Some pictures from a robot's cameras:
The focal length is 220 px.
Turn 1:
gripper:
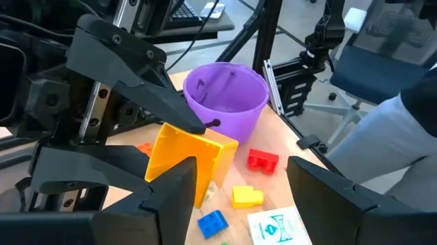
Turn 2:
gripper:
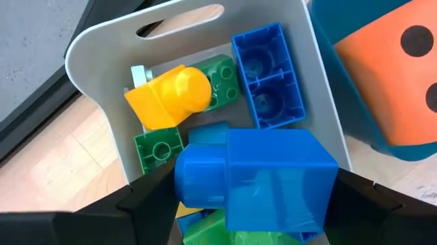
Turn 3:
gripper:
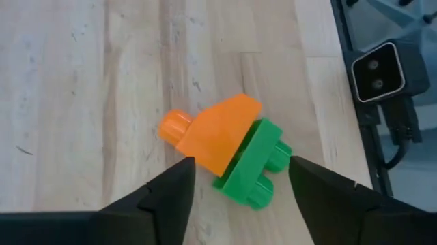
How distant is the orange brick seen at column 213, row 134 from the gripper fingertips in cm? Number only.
5.0
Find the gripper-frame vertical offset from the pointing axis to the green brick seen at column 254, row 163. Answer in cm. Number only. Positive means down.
+2.4
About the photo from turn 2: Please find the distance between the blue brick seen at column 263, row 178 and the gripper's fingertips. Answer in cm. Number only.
3.3
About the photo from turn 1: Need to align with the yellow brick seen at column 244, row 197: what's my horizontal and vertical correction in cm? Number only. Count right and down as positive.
(+3.2, +20.7)
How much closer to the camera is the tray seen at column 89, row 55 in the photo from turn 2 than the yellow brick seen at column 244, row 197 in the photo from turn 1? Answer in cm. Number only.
27.4
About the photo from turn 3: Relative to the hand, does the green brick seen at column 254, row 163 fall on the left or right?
right
